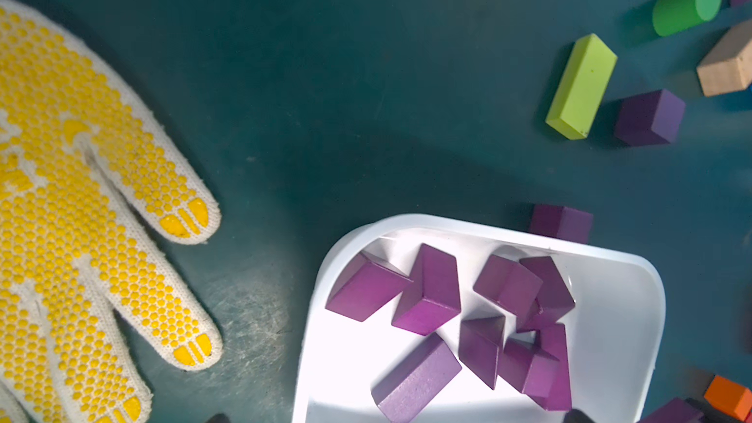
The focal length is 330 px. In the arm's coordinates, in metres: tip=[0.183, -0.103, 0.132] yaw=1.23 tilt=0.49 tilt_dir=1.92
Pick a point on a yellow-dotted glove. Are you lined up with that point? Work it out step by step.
Yellow-dotted glove: pixel (34, 200)
Going straight down, the gripper lands at: (327, 296)
Error right in the image ~ -0.127 m
Error up in the image ~ 0.056 m
Image right, in the arm's axes = (cos(yaw), sin(yaw)) = (cos(1.23), sin(1.23)) = (0.334, 0.942)
Image up, in the arm's axes = (-sin(yaw), cos(yaw)) = (-0.942, 0.334)
Move = error right * image right + error up * image up = -0.127 * (0.334, 0.942) + 0.056 * (-0.942, 0.334) = (-0.095, -0.101) m
New position = tip + move = (0.183, -0.103) + (-0.095, -0.101) = (0.088, -0.204) m
Distance to move = sqrt((-0.095)**2 + (-0.101)**2) = 0.139 m
Lined up (within 0.02 m)? 0.139 >= 0.02, so no
